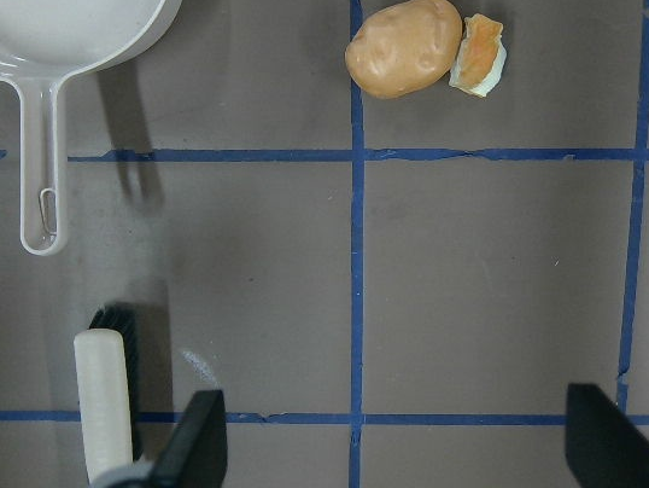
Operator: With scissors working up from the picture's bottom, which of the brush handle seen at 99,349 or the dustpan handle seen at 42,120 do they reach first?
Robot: The brush handle
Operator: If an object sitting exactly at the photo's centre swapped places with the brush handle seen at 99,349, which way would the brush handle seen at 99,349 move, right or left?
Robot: Right
